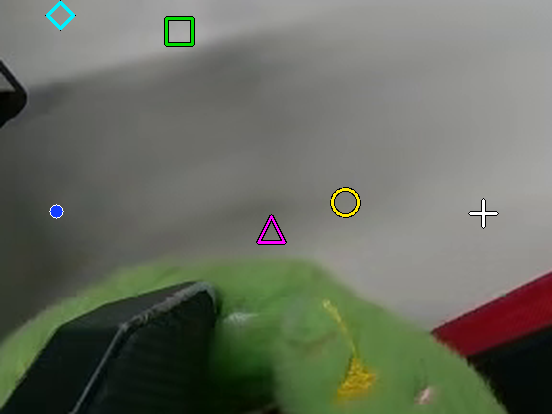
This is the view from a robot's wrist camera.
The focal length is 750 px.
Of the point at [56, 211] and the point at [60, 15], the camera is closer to the point at [56, 211].
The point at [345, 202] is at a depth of 5.9 inches.
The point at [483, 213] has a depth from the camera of 5.6 inches.
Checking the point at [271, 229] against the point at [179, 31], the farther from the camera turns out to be the point at [179, 31].
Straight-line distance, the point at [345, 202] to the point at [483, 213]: 1.1 inches.
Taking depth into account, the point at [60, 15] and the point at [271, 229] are 2.9 inches apart.
